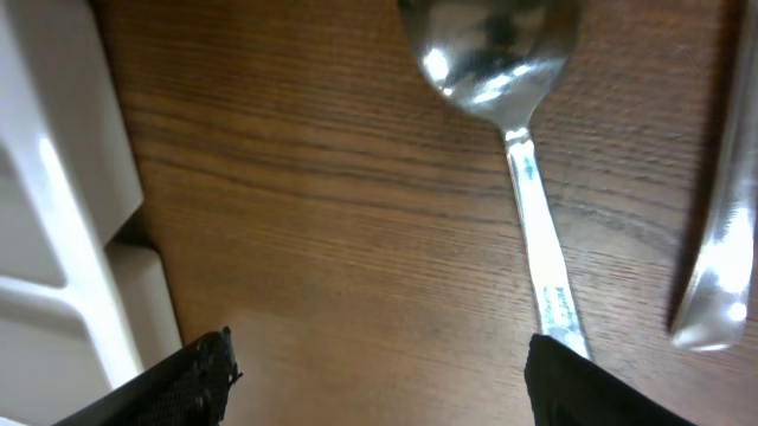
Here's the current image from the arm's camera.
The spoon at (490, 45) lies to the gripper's right.
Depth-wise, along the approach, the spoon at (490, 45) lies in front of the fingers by 4 cm.
